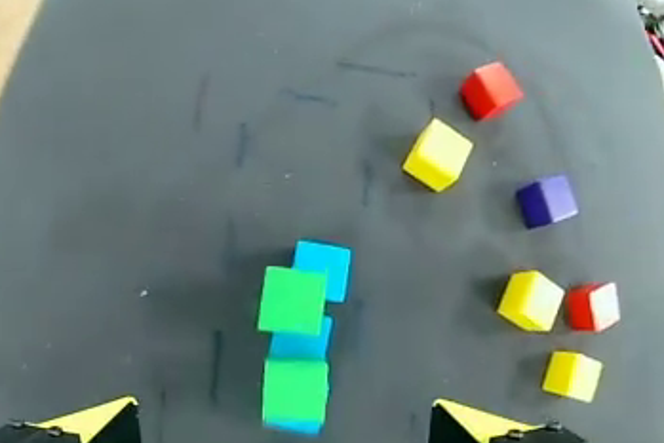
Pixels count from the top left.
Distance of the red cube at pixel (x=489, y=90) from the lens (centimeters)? 23.3 centimeters, roughly.
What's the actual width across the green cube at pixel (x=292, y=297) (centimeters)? It's about 3.1 centimeters across.
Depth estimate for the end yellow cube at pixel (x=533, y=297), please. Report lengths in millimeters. 220 millimeters from the camera.
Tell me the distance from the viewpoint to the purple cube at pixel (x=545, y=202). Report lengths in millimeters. The depth is 227 millimeters.
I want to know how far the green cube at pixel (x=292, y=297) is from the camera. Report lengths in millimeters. Looks like 189 millimeters.
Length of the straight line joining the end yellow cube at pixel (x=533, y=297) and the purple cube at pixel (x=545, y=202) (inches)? 2.6 inches or so.
